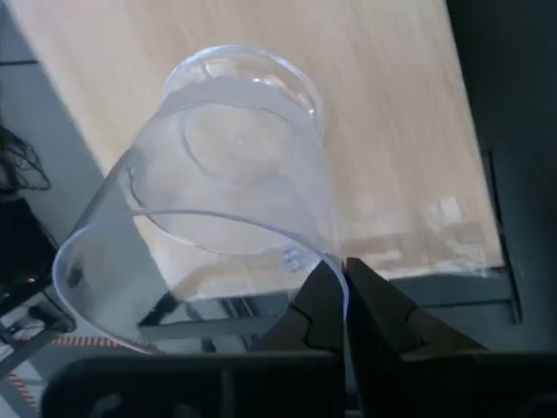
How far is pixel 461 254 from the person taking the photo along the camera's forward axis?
0.163m

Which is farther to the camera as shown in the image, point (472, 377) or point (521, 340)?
point (521, 340)

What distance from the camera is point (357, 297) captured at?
0.081 metres

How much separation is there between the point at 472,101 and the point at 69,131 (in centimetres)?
165.5

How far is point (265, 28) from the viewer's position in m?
0.156

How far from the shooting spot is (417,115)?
146mm

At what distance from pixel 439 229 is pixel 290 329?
11.9 centimetres

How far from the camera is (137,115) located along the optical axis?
20.0 cm

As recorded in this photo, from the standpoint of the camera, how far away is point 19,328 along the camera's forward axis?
6.272ft

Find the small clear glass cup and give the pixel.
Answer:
(212, 199)

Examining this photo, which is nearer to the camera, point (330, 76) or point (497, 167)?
point (330, 76)

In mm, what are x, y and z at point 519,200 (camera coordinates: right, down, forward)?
(186, -7, 275)

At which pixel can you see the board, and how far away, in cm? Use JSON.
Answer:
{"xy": [386, 139], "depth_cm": 15.5}

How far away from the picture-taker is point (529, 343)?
0.322m

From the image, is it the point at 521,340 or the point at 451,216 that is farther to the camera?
the point at 521,340

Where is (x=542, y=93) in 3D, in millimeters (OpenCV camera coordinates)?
(179, -78, 240)

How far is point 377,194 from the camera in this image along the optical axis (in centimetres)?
16.8

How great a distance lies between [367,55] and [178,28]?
8.6cm

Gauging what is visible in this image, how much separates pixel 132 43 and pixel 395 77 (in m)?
0.124
